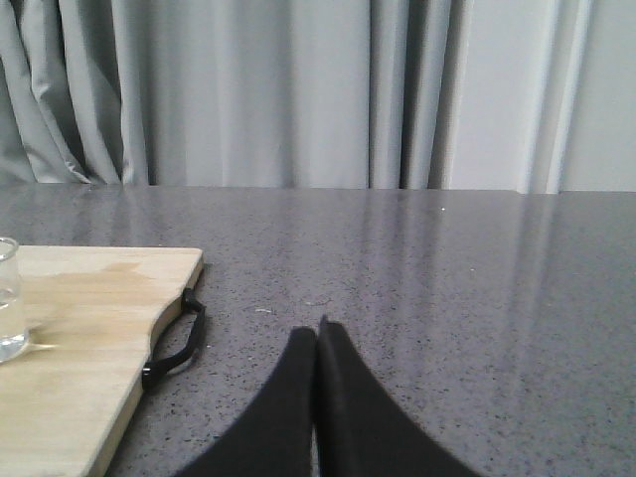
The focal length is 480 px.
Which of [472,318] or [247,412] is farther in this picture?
[472,318]

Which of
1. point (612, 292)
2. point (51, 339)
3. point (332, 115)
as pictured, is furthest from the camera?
point (332, 115)

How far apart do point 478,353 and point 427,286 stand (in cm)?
10.6

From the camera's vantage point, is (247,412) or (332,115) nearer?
(247,412)

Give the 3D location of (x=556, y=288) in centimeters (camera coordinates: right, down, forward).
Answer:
(20.8, 5.4, 43.2)

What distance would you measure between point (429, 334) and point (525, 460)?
0.119 metres

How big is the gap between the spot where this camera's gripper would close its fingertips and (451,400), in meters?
0.190

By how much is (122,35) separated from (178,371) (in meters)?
0.560

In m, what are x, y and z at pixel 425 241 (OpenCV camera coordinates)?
(0.116, 0.016, 0.543)

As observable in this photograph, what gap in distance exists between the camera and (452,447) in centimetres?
24.5

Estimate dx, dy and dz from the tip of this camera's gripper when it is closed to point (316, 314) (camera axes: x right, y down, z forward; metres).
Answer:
(-0.004, 0.035, 0.255)

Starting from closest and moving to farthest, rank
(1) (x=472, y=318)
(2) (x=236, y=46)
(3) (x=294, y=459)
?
(3) (x=294, y=459), (1) (x=472, y=318), (2) (x=236, y=46)

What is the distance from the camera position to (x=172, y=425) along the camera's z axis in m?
0.254

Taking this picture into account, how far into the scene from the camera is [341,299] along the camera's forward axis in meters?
0.398

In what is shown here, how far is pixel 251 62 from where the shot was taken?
0.718 meters

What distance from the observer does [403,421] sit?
7.5 centimetres

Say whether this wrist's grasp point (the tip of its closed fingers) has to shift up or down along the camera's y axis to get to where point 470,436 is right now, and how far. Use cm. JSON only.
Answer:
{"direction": "down", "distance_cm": 7.6}

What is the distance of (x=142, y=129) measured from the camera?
2.424ft

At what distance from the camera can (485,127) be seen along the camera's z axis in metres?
0.768

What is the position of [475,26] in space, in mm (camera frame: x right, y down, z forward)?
(226, -295, 719)

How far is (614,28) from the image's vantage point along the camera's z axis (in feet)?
2.380

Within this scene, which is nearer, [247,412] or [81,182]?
[247,412]

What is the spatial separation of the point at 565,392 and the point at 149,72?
2.226 feet

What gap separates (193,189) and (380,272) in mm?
394

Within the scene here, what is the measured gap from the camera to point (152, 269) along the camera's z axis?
15.84 inches

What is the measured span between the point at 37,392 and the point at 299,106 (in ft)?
1.925

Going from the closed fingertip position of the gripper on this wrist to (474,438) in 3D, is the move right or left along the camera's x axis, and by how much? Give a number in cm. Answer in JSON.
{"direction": "right", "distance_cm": 7.8}
